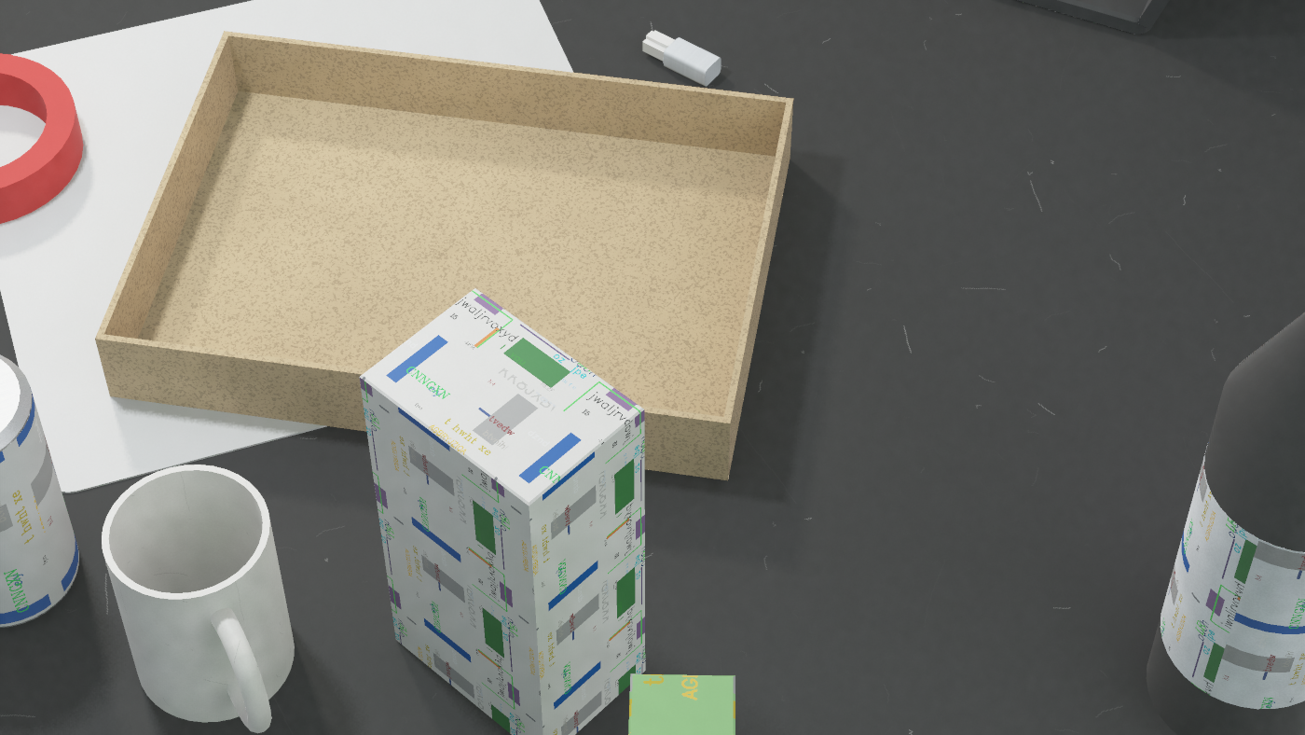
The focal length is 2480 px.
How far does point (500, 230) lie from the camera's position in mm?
1258

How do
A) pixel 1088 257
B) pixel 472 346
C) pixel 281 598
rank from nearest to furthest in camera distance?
pixel 472 346 → pixel 281 598 → pixel 1088 257

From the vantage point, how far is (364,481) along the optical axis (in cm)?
116.0

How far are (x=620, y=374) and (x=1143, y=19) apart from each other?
14.67 inches

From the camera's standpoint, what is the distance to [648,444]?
114.9 cm

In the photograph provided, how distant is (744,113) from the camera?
127.3 centimetres

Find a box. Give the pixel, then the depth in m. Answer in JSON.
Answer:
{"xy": [510, 517], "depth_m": 0.941}

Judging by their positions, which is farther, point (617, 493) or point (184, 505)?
point (184, 505)

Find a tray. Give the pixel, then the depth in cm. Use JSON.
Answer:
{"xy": [437, 204], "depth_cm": 127.0}

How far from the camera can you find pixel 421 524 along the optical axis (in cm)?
100.5

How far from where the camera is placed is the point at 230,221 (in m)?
1.263

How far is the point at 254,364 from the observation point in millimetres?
1153

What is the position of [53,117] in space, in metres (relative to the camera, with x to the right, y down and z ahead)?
(-0.309, -0.129, 1.281)

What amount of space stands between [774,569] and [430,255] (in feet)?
0.831

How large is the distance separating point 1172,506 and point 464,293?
35.8 cm

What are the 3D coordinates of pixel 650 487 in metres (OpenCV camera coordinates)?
(-0.001, 0.056, 1.158)

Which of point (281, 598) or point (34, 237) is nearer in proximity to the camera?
point (281, 598)

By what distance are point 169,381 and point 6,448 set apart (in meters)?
0.157

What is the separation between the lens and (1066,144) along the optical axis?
130.5cm
